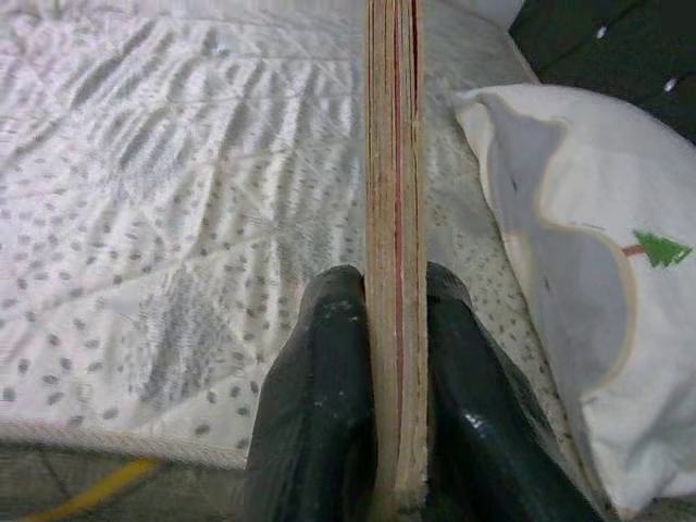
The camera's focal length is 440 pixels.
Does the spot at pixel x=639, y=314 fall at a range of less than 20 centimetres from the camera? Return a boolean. False
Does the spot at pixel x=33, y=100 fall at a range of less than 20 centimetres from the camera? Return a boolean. False
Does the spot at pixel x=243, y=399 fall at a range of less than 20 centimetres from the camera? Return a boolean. False
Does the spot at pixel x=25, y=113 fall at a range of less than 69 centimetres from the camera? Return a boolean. True
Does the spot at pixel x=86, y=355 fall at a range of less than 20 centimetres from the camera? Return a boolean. False
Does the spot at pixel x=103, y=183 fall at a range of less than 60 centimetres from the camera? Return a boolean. True
